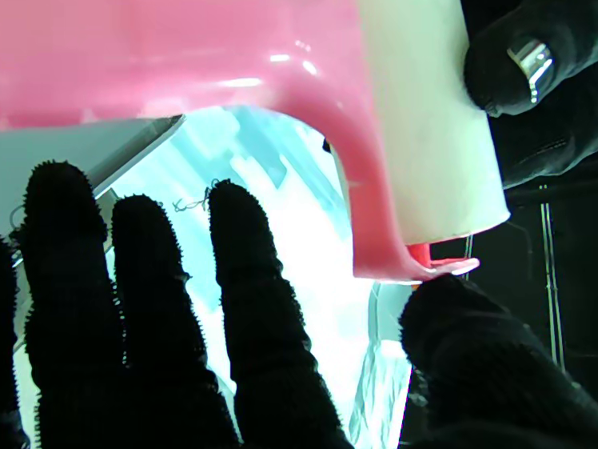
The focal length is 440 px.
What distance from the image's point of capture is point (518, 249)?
330.4 cm

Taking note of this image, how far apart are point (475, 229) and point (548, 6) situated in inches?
2.39

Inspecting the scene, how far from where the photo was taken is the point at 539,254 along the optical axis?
3.20 metres

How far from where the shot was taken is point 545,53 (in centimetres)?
11.7

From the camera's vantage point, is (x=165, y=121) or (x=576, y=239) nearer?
(x=165, y=121)

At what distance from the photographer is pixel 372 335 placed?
3.510 ft

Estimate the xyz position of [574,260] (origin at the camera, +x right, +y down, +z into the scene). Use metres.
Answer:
(1.677, 0.224, 3.065)

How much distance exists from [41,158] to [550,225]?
358.3cm

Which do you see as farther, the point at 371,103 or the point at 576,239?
the point at 576,239

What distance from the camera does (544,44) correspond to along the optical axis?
0.12 metres

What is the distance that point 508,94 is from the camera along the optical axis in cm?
11.6

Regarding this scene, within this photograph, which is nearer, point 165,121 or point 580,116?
point 580,116

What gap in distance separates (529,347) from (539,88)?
0.07 meters

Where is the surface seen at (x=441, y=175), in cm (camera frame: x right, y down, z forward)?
(3.6, -1.3, 12.4)

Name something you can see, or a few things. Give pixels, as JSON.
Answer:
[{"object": "pink handle", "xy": [40, 65]}]

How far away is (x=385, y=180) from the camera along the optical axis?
11.9 centimetres

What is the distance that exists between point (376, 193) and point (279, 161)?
0.80 meters

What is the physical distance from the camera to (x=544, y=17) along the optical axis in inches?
4.83
